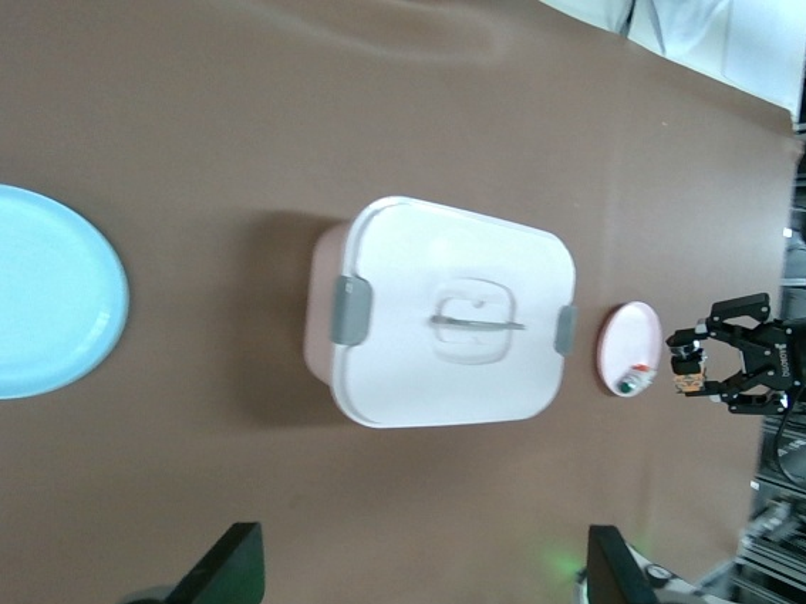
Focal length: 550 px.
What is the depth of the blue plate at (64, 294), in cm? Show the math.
Physical size ≈ 16.5 cm
Opposite edges: (63, 206), (63, 385)
Apparent size = 385 - 206 = 179 px
Depth = focal length * physical size / apparent size = 550 * 16.5 / 179 = 50.7 cm
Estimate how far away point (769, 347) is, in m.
0.548
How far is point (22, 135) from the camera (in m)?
0.480
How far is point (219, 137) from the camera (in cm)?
57.6
